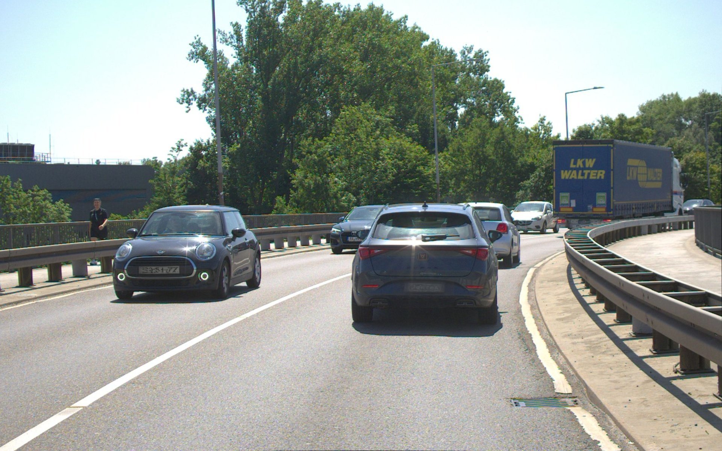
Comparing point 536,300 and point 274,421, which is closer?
point 274,421

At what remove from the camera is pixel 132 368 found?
11570 millimetres

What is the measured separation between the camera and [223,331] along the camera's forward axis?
1463 centimetres

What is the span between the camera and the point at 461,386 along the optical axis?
1047 centimetres

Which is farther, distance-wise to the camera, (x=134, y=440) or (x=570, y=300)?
(x=570, y=300)

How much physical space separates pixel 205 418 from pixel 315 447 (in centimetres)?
129

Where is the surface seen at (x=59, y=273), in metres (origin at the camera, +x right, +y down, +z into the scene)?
(-5.94, 1.04, 25.57)

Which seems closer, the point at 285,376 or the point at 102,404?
the point at 102,404

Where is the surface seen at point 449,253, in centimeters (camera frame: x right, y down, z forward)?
(100, 36, 1422)

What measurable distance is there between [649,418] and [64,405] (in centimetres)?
426

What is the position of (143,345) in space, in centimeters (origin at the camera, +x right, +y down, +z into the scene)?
(-222, 128, 1331)

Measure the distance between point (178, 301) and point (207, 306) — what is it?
101 centimetres

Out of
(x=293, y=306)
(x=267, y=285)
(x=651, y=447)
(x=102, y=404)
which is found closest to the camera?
(x=651, y=447)

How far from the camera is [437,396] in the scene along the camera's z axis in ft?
32.4

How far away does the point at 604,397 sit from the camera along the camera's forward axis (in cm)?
955

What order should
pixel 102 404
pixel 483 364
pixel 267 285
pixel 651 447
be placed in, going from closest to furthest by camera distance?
pixel 651 447, pixel 102 404, pixel 483 364, pixel 267 285

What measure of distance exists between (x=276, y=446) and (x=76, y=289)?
1371cm

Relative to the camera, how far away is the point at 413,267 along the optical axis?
14250 mm

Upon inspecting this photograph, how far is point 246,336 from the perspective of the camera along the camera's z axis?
14.2 m

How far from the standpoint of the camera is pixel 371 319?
15.0 m

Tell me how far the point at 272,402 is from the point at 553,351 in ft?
12.5

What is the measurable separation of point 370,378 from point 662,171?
5132 centimetres

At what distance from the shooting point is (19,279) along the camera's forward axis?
2333 centimetres
